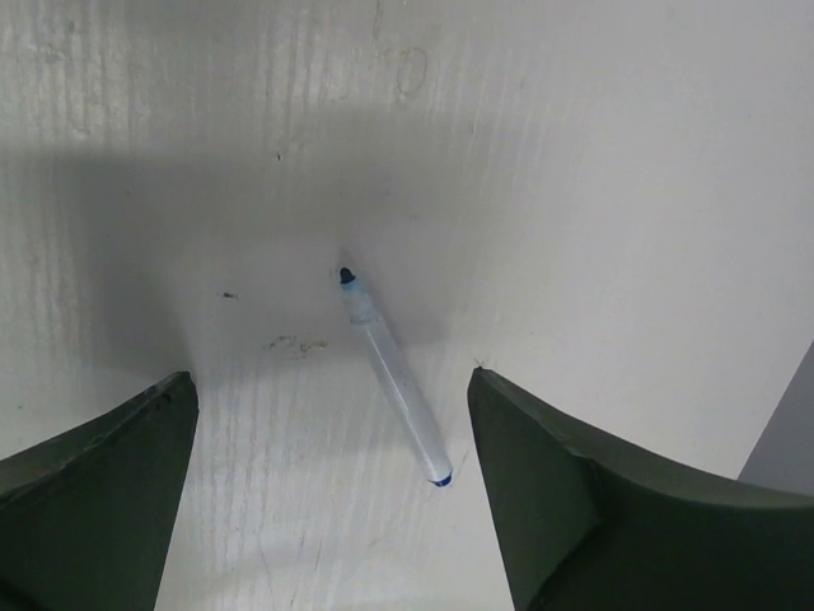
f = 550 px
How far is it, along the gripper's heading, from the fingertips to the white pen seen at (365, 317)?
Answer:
0.018 meters.
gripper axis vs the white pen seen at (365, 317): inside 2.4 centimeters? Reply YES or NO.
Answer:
YES.
